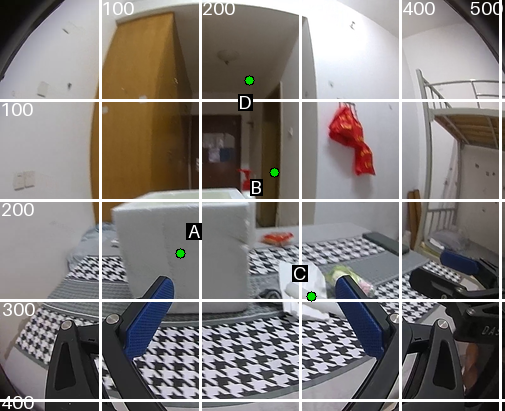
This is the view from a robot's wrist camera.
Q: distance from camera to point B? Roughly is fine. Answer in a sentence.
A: The depth is 114 inches.
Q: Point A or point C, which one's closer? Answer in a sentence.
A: Point A is in front.
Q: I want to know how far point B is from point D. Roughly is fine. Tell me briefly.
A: About 71 inches apart.
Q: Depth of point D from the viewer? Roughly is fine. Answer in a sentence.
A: I'd estimate 109 inches.
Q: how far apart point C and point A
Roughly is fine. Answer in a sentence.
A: It comes to 8 inches.
